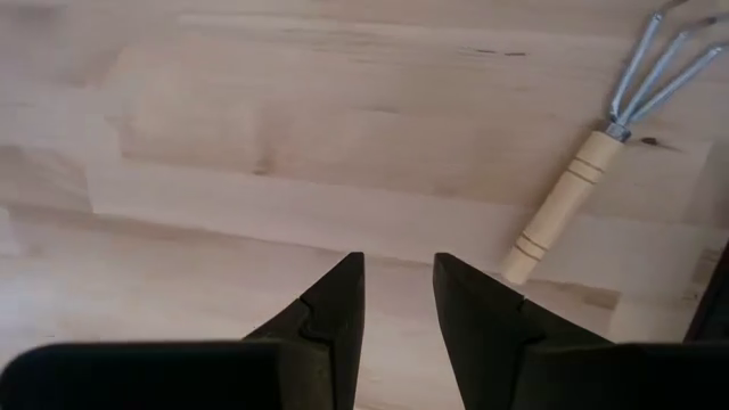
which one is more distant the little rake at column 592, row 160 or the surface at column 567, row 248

The surface at column 567, row 248, by depth.

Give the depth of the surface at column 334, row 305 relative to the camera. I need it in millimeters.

Depth: 72 mm.

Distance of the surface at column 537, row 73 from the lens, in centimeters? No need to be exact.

It's roughly 20 cm from the lens.

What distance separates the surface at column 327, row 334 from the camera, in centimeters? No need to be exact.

I'd say 6 cm.

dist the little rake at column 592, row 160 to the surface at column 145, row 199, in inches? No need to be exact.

I'd say 11 in.

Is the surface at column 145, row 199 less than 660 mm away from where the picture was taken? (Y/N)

Y

